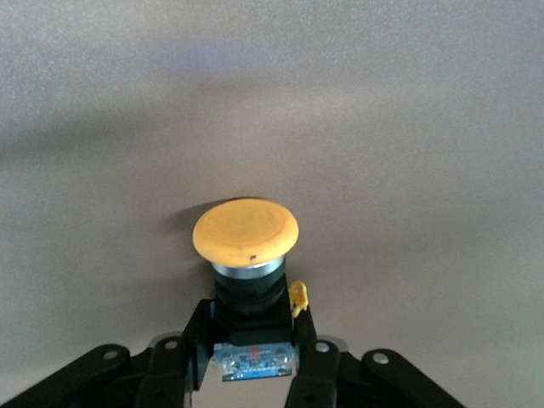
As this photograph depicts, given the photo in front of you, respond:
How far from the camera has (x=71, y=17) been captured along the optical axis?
99 millimetres

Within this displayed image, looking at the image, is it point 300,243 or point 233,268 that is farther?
point 300,243

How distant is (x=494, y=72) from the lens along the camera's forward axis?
4.98 inches

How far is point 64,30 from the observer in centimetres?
10.0

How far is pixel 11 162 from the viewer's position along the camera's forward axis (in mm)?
116

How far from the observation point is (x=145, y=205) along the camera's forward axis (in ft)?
0.430

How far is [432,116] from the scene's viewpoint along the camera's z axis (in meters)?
0.131

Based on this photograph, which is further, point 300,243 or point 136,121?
point 300,243

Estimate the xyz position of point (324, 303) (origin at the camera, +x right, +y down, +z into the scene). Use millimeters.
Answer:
(26, 50, 170)

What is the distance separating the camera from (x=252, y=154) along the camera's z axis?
0.419 ft

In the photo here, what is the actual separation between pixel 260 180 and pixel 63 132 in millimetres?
72

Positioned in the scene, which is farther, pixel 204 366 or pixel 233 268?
pixel 204 366

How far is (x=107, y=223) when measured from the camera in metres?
0.132

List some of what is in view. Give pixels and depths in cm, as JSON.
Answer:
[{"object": "button", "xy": [245, 232], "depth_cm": 11.7}]

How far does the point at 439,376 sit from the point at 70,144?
0.250m

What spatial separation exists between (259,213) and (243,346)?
0.182 ft

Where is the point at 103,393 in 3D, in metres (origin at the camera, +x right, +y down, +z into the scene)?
(-0.054, 0.058, 0.102)

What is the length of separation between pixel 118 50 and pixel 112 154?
0.036m
